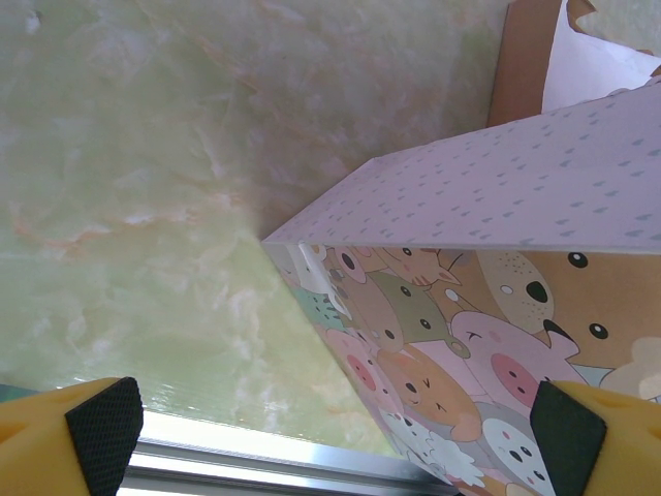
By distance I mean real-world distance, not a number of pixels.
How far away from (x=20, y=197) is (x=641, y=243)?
256mm

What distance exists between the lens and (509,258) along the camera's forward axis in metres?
0.120

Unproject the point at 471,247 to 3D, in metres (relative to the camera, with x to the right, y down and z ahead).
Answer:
(0.044, 0.000, 0.128)

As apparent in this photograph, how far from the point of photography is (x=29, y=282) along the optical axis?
0.207 metres

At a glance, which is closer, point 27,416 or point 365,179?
point 27,416

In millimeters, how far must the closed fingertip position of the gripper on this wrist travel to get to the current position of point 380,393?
187

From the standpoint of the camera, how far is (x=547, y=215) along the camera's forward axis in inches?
4.63

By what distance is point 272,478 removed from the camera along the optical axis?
10.85 inches

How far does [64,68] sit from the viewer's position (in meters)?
0.213

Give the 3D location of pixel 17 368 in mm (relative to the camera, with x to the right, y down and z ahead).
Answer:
(-160, 61, 205)

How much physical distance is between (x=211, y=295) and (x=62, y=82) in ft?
0.463

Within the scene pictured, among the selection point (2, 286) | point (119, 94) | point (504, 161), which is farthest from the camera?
point (119, 94)

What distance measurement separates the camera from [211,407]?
253 millimetres

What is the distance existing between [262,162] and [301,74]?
0.070 m

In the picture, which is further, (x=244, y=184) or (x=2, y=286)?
(x=244, y=184)

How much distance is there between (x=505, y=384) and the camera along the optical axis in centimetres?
15.9

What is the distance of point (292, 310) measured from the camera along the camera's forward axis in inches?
11.05

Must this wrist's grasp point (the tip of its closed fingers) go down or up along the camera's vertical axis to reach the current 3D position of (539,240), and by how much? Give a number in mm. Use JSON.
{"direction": "up", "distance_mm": 32}

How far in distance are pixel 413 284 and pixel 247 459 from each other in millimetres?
183

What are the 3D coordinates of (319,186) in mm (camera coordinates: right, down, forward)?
(-8, -44, 290)

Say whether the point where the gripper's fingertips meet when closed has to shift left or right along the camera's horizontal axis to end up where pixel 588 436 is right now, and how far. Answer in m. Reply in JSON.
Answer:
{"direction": "right", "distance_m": 0.047}

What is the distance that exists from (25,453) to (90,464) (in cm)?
1.8

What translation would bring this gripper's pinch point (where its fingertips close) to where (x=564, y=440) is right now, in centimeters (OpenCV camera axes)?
(4.6, 0.9, -1.4)

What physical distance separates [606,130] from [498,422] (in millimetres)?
126

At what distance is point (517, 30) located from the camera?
37.0cm

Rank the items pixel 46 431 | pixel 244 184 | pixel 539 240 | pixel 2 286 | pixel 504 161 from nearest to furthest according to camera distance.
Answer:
pixel 46 431 → pixel 539 240 → pixel 504 161 → pixel 2 286 → pixel 244 184

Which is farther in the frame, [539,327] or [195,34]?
[195,34]
